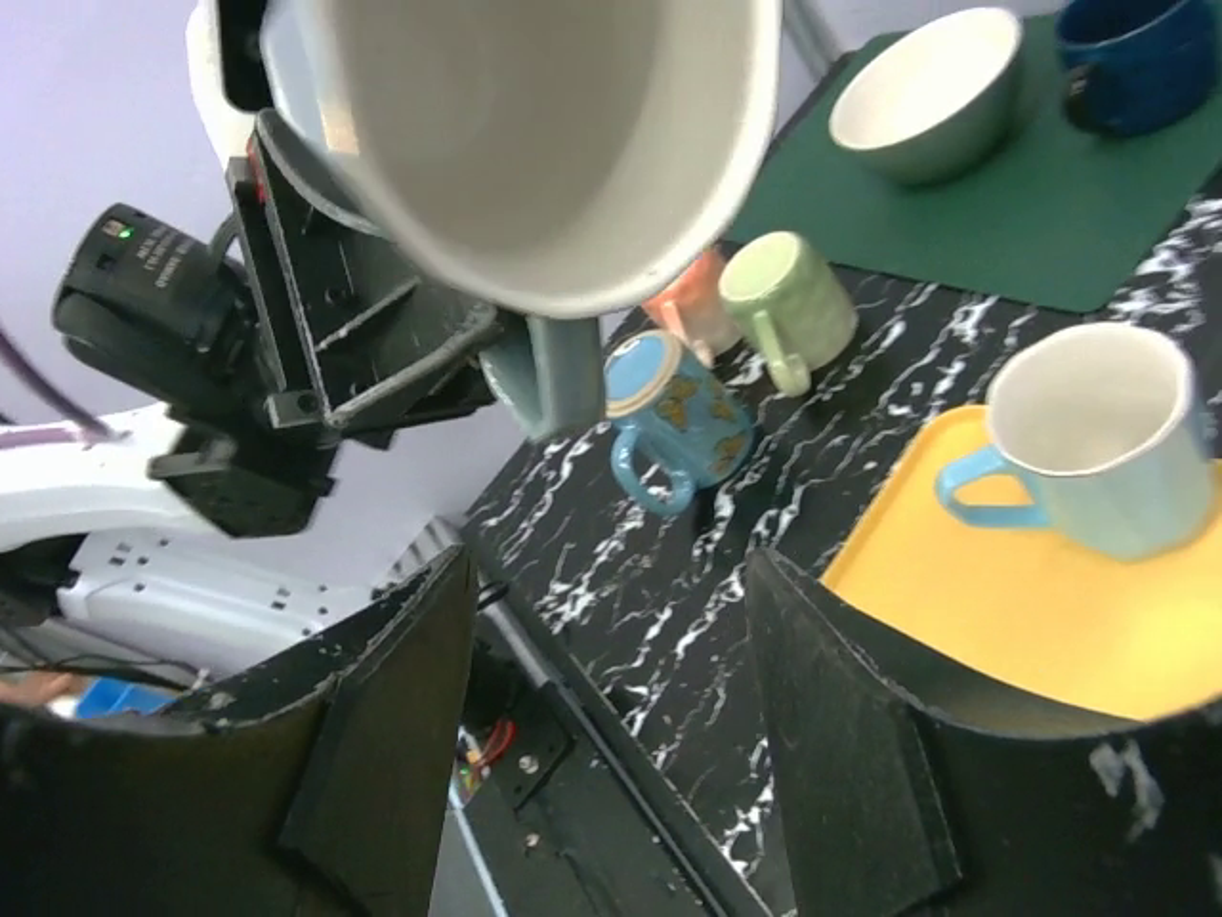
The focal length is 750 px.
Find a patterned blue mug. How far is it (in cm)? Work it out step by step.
Position in the image: (667, 413)
Opposite edges: (614, 472), (711, 375)
Span in the image = sqrt((711 - 614)^2 + (472 - 375)^2) = 137 px
Physical span ≈ 10.8 cm
Depth = focal length * physical span / span in the image = 750 * 10.8 / 137 = 59.1 cm
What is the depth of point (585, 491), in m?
0.727
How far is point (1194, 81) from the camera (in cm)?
49.8
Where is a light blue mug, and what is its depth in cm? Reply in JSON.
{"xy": [1098, 461], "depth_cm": 32.9}
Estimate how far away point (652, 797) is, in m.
0.497
